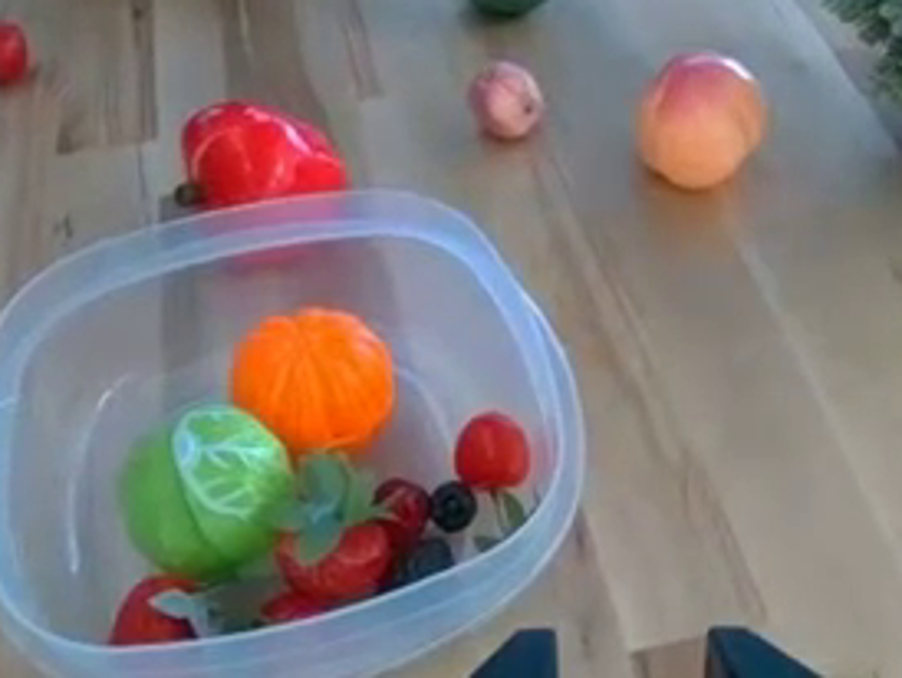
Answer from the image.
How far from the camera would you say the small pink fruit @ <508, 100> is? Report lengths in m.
0.453 m
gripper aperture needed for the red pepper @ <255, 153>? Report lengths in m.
0.053 m
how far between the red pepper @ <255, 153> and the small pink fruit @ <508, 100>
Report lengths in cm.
11.8 cm
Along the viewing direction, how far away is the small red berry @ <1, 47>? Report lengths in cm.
48.7 cm
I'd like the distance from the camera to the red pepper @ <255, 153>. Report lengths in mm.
389 mm
